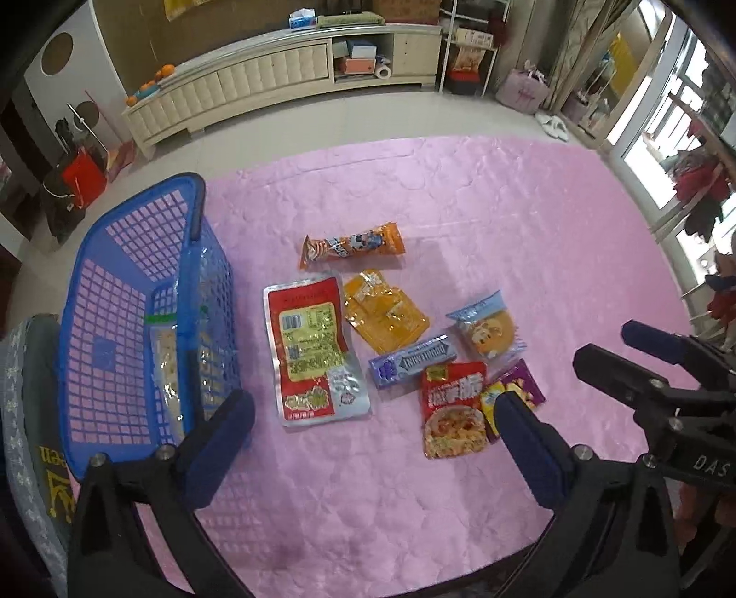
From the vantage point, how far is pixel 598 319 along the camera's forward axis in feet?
0.933

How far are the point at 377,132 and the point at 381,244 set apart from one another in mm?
1041

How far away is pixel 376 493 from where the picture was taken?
0.727ft

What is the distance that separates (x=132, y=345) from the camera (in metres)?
0.245

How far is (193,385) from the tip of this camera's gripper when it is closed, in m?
0.109

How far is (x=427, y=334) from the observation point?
0.916 ft

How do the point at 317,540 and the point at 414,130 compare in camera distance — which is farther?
the point at 414,130

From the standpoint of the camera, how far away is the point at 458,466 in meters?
0.230

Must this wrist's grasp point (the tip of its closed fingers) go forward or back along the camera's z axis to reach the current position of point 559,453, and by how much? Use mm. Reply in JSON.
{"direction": "back", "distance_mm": 68}

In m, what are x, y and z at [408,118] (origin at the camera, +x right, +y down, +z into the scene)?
(0.170, -0.906, 1.108)

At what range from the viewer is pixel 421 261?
1.017 ft

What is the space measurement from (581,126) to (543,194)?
6.266 ft

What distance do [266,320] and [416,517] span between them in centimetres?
24.8

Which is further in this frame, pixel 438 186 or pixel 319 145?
pixel 319 145

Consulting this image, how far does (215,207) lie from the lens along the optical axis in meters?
0.340

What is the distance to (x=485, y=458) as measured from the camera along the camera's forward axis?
23.2cm

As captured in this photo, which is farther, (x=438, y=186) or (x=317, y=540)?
(x=438, y=186)

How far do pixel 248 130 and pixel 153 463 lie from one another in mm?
1479

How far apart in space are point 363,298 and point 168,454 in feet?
0.784

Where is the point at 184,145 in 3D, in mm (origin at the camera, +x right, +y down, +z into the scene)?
(-1011, -879, 1065)

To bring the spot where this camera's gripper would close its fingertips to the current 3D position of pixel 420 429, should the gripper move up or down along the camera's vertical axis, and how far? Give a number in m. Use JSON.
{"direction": "down", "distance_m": 0.078}

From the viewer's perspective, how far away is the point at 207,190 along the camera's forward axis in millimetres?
353

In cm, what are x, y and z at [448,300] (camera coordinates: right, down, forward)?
(8.0, -1.0, 29.3)

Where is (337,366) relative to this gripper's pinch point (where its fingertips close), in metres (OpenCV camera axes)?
(-0.033, 0.020, 0.134)

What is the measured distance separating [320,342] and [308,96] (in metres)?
1.525

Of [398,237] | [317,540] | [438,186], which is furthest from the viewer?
[438,186]

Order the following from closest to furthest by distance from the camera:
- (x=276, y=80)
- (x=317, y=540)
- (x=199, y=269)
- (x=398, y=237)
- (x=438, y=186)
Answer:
(x=199, y=269) < (x=317, y=540) < (x=398, y=237) < (x=438, y=186) < (x=276, y=80)
